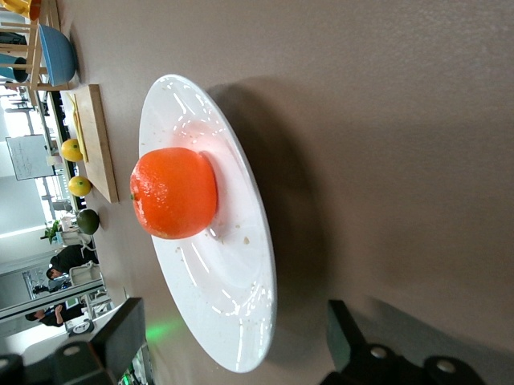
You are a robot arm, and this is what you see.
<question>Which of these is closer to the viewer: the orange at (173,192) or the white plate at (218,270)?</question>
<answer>the orange</answer>
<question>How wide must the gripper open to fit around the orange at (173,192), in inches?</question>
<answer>about 2.5 in</answer>
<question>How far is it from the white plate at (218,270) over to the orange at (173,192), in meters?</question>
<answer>about 0.090 m</answer>
